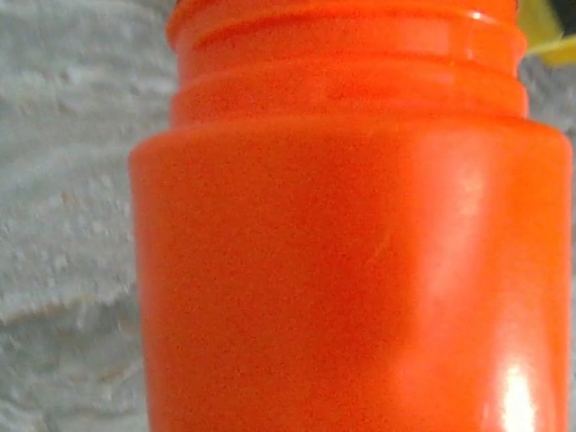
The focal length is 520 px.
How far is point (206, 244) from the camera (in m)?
0.053
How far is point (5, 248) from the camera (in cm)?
22.6
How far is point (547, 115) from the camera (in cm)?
34.0
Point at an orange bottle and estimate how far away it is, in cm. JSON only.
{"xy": [351, 314], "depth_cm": 5.1}
